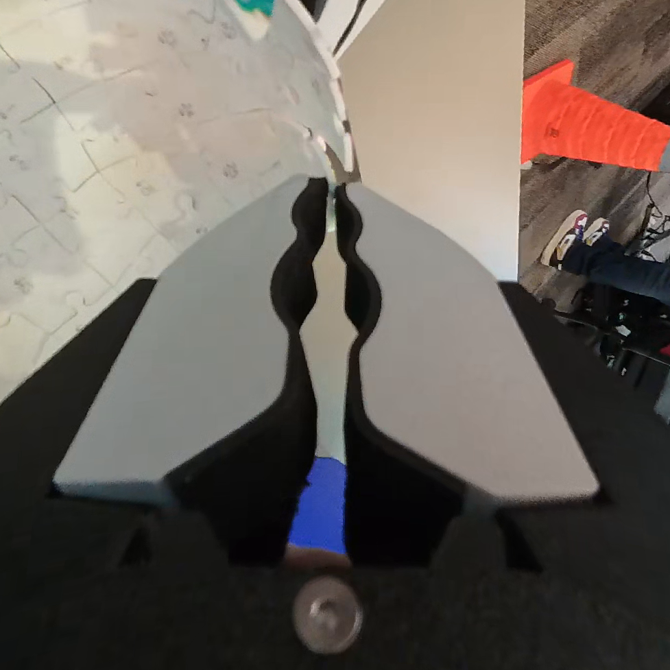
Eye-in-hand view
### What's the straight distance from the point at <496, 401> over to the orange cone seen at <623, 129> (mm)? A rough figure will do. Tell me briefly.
Straight line: 1739 millimeters.

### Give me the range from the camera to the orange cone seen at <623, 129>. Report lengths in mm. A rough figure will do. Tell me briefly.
It's 1494 millimeters away.

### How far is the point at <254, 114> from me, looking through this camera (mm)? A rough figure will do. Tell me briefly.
That's 132 millimeters.

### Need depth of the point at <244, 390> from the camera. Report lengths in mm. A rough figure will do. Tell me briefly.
77 millimeters or so.

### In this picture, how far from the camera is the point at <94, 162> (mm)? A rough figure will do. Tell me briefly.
I'd say 149 millimeters.

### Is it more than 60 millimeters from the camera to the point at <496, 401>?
Yes.

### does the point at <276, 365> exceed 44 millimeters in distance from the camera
Yes.

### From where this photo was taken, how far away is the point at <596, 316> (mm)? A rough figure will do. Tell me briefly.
Roughly 3004 millimeters from the viewpoint.

